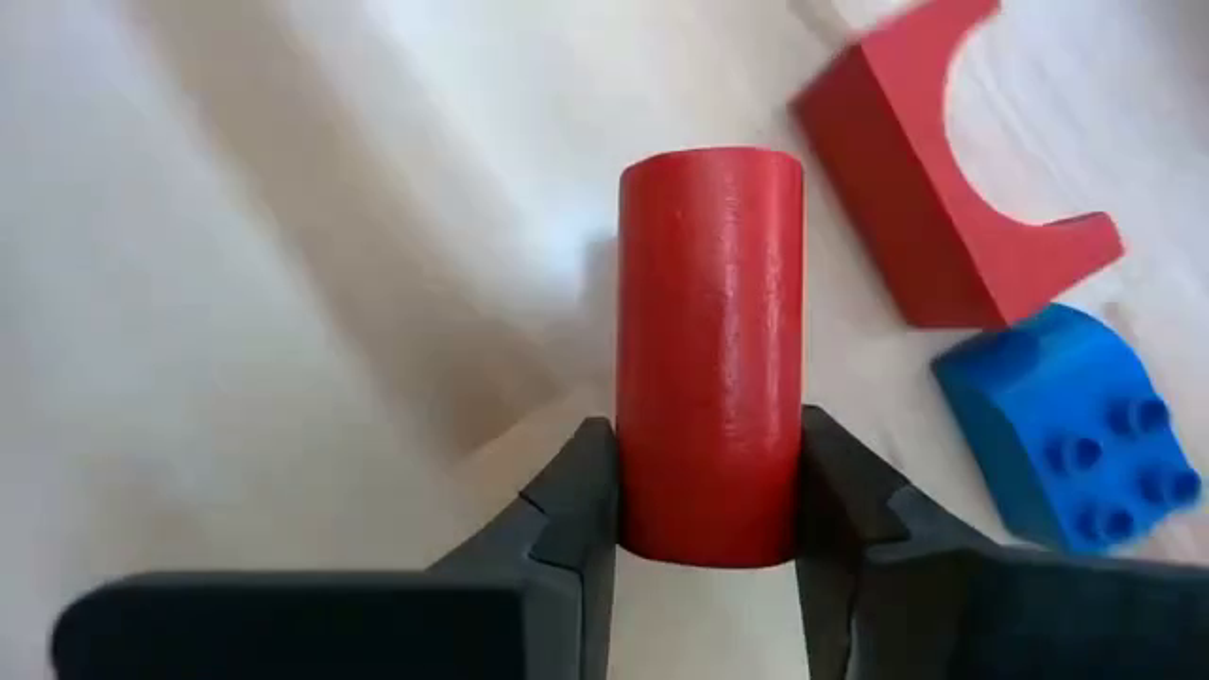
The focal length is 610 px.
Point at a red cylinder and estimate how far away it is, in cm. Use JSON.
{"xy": [713, 359], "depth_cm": 8.3}
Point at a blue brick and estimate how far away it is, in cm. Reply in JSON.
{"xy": [1058, 454], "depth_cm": 12.1}
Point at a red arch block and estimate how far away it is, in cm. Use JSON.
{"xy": [954, 180], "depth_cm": 10.8}
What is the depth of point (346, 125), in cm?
12.8
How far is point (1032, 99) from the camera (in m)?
0.141
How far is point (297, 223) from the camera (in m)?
0.127
